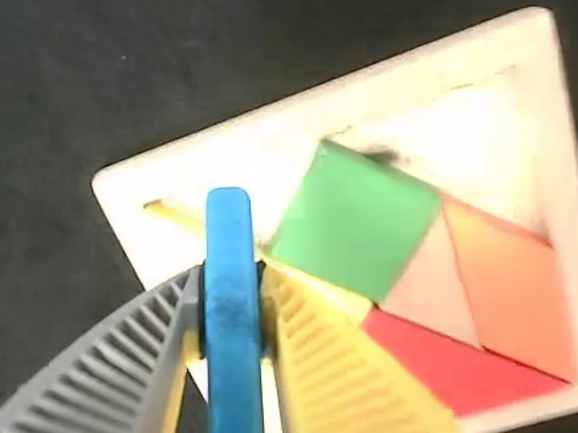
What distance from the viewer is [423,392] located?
93 millimetres

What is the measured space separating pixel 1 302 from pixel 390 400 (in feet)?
0.424

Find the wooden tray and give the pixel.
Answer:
[236,151]

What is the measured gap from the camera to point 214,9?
142 millimetres

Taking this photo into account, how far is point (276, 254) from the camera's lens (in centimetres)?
16.8

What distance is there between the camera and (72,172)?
0.519 feet

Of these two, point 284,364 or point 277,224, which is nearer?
point 284,364

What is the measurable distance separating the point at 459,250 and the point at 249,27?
83 millimetres

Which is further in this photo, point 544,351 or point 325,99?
point 544,351

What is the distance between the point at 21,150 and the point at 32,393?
0.087 metres

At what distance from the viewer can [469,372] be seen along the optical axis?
0.190 metres

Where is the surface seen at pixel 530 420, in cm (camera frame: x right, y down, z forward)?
(7.9, 6.7, 20.8)

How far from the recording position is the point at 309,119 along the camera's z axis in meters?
0.153

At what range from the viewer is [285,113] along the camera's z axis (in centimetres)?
15.1

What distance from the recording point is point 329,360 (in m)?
0.102

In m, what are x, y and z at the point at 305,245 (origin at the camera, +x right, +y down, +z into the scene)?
(0.005, 0.008, 0.168)

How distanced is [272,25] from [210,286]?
0.066m

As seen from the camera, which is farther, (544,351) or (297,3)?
(544,351)
